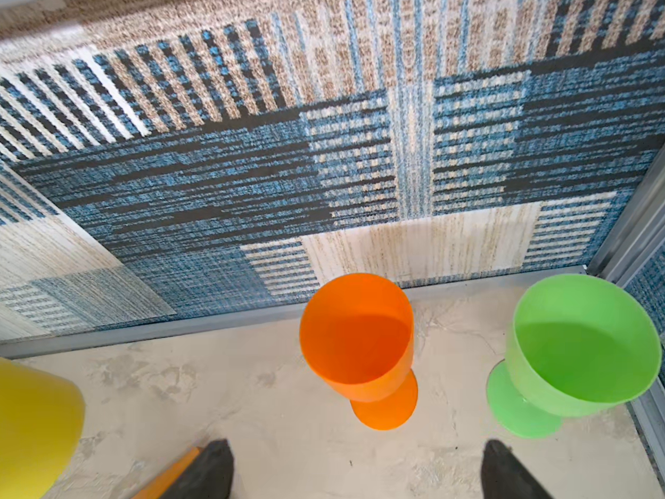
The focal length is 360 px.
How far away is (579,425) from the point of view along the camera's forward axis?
328 millimetres

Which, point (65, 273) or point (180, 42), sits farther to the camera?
point (65, 273)

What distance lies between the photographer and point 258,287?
475mm

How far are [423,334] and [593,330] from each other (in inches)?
7.28

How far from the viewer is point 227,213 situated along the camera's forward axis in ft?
1.21

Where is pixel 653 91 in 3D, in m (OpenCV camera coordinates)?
(0.242, -0.111, 0.259)

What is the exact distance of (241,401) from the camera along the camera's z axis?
1.377 feet

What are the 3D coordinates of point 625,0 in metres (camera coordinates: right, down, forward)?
(0.180, -0.143, 0.214)

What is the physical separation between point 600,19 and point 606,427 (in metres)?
0.33

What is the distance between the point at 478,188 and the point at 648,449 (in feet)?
0.95

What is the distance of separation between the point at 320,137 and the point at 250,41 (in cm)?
8.3

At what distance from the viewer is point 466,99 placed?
10.60 inches

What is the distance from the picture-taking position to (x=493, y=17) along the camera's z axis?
224 mm

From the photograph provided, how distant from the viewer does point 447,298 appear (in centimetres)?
42.9

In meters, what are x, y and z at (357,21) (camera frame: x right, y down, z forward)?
(0.016, -0.133, 0.229)

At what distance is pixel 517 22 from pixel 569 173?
0.16 meters

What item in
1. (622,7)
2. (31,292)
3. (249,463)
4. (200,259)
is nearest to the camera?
(622,7)

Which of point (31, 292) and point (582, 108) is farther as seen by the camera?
point (31, 292)

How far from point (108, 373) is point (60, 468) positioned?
0.907ft

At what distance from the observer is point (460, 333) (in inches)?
15.83

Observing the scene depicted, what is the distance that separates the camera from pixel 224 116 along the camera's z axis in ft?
0.93

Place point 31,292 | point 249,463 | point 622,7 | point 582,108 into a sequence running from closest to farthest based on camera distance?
point 622,7, point 582,108, point 249,463, point 31,292

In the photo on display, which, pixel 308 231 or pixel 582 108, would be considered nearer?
pixel 582 108
